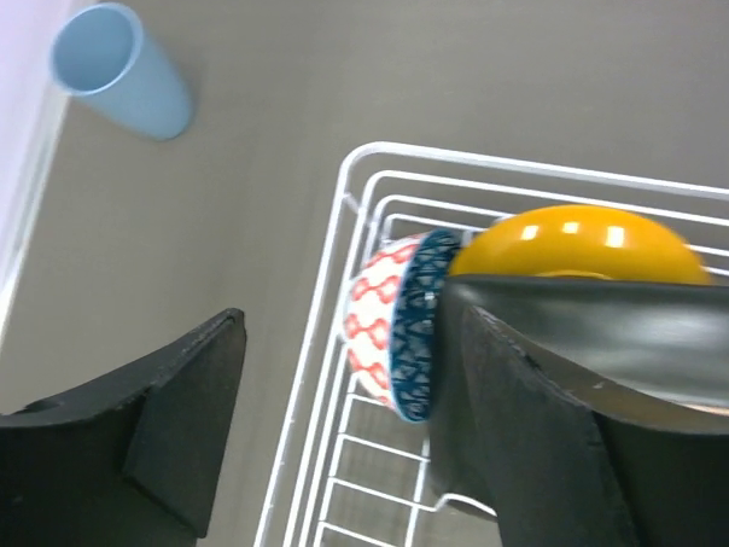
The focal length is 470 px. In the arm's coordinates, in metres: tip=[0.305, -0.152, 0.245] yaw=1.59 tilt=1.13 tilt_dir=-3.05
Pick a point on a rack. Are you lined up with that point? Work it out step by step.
Rack: pixel (349, 475)
Going straight down, the gripper lands at: (382, 341)
Gap right in the picture: about -0.039 m
Gap up in the picture: about -0.089 m
Picture right, in the arm's axes = (cos(yaw), sin(yaw)) = (cos(1.59), sin(1.59)) = (-0.019, 1.000)
Picture up, in the arm's axes = (-sin(yaw), cos(yaw)) = (-1.000, -0.019)
Move = gap right * picture right + gap up * picture up = -0.039 * (-0.019, 1.000) + (-0.089) * (-1.000, -0.019) = (0.090, -0.037) m
New position = tip + move = (0.305, -0.152) + (0.090, -0.037) = (0.395, -0.189) m
Distance to move = sqrt(0.090^2 + (-0.037)^2) = 0.097 m
Lined up (within 0.02 m)? 0.097 >= 0.02, so no
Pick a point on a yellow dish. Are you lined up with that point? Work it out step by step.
Yellow dish: pixel (566, 239)
Going straight down, the gripper lands at: (382, 341)
Gap right in the picture: about 0.100 m
Gap up in the picture: about 0.054 m
Picture right, in the arm's axes = (cos(yaw), sin(yaw)) = (cos(1.59), sin(1.59)) = (-0.019, 1.000)
Picture up, in the arm's axes = (-sin(yaw), cos(yaw)) = (-1.000, -0.019)
Move = gap right * picture right + gap up * picture up = 0.100 * (-0.019, 1.000) + 0.054 * (-1.000, -0.019) = (-0.056, 0.099) m
New position = tip + move = (0.305, -0.152) + (-0.056, 0.099) = (0.249, -0.053) m
Distance to move = sqrt((-0.056)^2 + 0.099^2) = 0.114 m
Lined up (within 0.02 m)? 0.114 >= 0.02, so no
